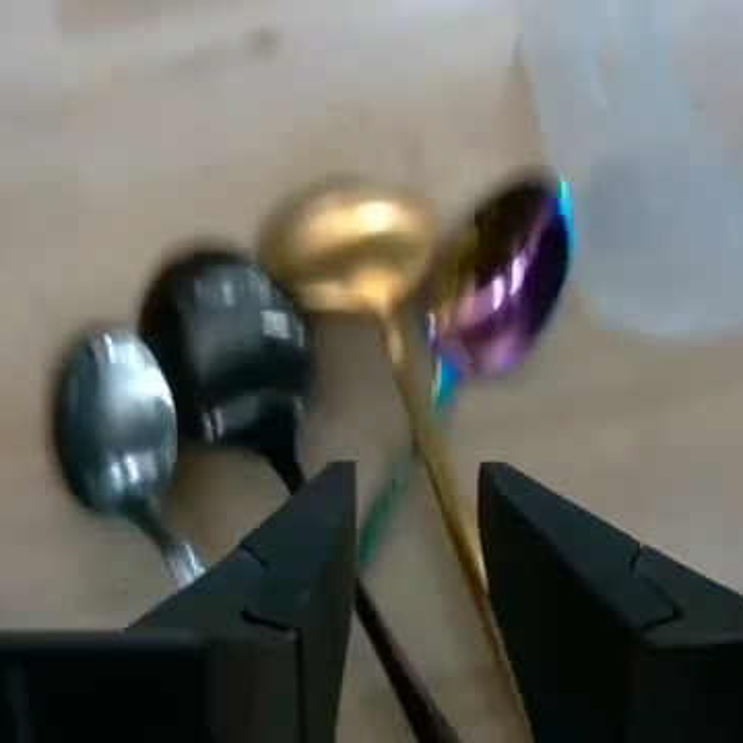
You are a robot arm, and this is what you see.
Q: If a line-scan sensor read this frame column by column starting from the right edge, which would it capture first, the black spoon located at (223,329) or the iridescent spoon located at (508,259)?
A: The iridescent spoon.
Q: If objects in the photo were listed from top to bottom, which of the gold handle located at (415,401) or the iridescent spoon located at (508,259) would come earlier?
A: The iridescent spoon.
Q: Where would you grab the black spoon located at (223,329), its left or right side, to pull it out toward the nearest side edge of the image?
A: Left.
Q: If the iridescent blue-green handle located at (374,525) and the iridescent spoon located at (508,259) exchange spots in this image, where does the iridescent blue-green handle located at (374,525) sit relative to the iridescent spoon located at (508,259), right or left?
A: Right.
